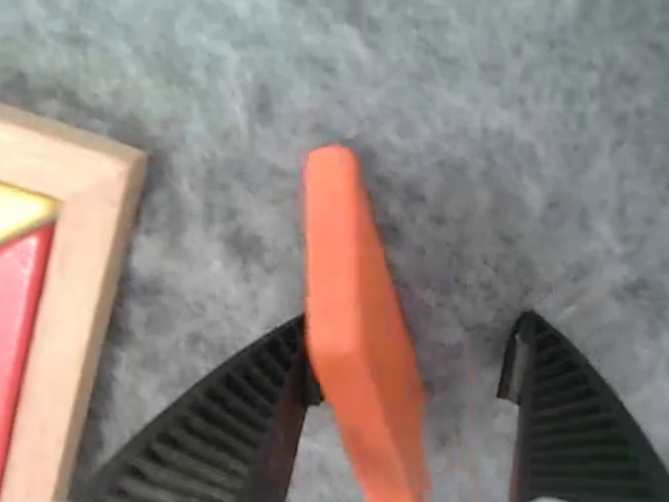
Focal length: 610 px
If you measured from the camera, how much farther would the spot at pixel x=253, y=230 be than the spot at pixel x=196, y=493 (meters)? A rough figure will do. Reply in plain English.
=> The difference in camera distance, the spot at pixel x=253, y=230 minus the spot at pixel x=196, y=493, is 0.03 meters.
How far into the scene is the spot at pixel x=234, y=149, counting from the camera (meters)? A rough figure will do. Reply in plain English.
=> The distance between the lens and the spot at pixel x=234, y=149 is 0.11 meters.
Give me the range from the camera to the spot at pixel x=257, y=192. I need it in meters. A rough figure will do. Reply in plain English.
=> Relative to the camera, the spot at pixel x=257, y=192 sits at a depth of 0.11 meters.
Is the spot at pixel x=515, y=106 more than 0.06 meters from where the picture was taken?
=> Yes.
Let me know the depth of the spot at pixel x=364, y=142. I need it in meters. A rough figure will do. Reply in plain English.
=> Relative to the camera, the spot at pixel x=364, y=142 sits at a depth of 0.11 meters.
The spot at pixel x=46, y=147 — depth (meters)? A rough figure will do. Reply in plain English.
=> Relative to the camera, the spot at pixel x=46, y=147 sits at a depth of 0.10 meters.
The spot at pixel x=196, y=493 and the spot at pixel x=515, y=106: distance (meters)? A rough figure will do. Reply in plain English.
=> A string stretched from the spot at pixel x=196, y=493 to the spot at pixel x=515, y=106 would measure 0.08 meters.
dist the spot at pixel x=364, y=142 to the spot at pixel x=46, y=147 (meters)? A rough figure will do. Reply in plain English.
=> As the crow flies, the spot at pixel x=364, y=142 to the spot at pixel x=46, y=147 is 0.05 meters.
